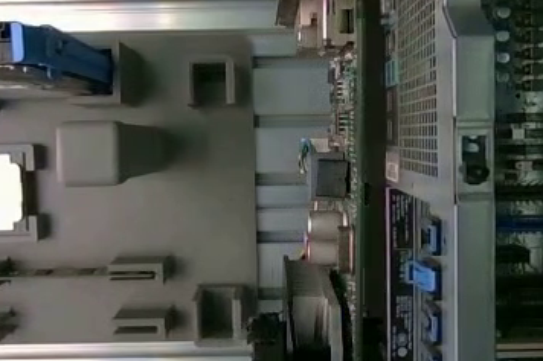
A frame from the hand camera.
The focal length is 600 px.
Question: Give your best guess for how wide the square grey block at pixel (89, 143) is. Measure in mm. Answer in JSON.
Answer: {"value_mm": 28}

